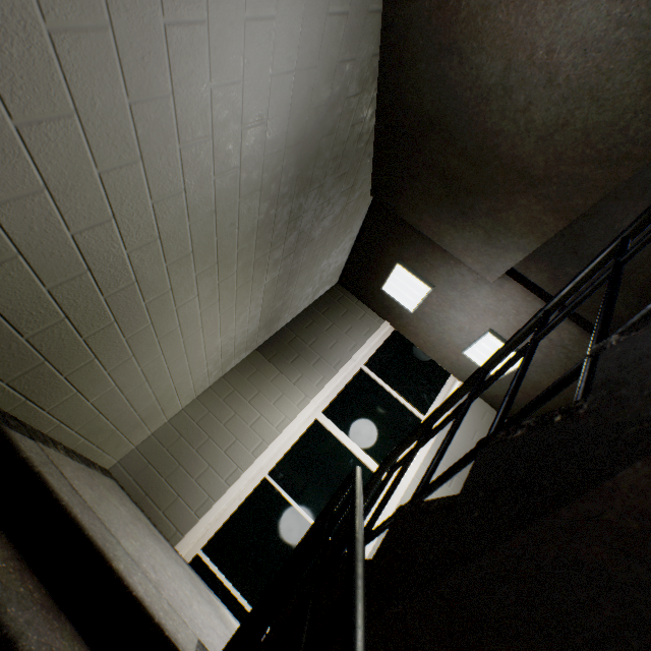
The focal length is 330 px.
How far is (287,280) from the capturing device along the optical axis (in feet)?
10.4

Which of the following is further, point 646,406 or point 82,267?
point 82,267

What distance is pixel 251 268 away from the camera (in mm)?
2471

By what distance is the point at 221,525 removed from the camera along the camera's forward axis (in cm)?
297

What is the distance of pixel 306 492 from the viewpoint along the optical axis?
330 cm

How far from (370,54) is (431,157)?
763 millimetres

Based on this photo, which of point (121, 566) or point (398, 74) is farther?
point (398, 74)

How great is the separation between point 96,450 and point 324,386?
2171mm

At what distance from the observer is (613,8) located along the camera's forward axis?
114 cm

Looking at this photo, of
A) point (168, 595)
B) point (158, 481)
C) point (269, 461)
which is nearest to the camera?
point (168, 595)

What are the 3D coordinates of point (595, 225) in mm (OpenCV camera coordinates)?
(2264, -840, 2729)

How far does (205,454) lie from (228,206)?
7.74ft

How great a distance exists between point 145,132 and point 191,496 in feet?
9.36

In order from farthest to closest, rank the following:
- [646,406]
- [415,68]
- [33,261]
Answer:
[415,68]
[33,261]
[646,406]

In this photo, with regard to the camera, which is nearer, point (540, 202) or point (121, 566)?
point (121, 566)

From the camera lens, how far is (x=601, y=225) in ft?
8.90

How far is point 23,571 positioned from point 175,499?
1.91m

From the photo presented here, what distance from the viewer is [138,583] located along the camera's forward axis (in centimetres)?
126

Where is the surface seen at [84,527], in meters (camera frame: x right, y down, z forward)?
(-0.91, 0.77, 1.23)

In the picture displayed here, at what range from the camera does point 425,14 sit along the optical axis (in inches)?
62.7

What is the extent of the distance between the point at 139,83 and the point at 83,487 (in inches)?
72.7

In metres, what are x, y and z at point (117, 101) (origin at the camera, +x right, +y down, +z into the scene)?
(-0.67, -0.73, 1.05)

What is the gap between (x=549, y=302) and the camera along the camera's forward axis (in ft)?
4.35
